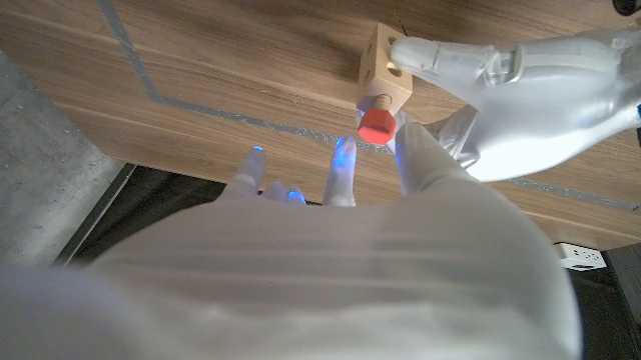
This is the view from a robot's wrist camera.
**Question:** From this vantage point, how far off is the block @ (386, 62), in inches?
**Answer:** I'd estimate 6.5 in.

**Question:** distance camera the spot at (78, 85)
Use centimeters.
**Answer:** Close to 39.1 cm.

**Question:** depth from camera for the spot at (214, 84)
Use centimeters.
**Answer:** The camera is 35.8 cm from the spot at (214, 84).

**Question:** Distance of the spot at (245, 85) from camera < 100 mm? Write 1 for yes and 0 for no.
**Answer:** 0

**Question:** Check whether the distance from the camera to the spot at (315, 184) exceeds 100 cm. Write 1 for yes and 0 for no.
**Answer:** 0

